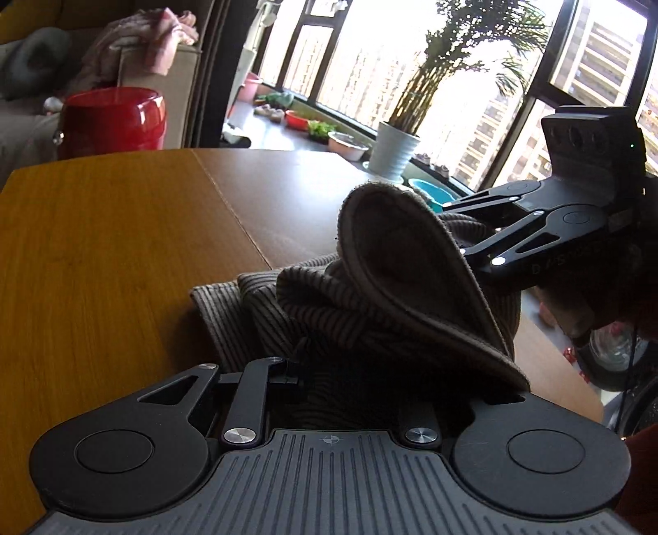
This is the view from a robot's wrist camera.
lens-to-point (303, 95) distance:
2.83 metres.
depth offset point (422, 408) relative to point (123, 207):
-0.16 metres.
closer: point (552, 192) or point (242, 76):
Point (552, 192).
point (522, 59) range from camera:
1.31 metres.
